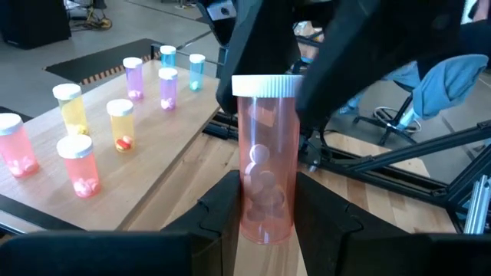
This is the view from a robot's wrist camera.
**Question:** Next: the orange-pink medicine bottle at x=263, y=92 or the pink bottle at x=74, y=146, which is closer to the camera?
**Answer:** the orange-pink medicine bottle

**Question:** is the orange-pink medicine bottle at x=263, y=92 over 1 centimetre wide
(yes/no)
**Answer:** yes

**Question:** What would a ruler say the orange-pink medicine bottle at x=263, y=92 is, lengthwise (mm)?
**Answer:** approx. 63 millimetres

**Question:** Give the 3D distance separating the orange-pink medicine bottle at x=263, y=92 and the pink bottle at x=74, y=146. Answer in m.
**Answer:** approx. 0.210 metres

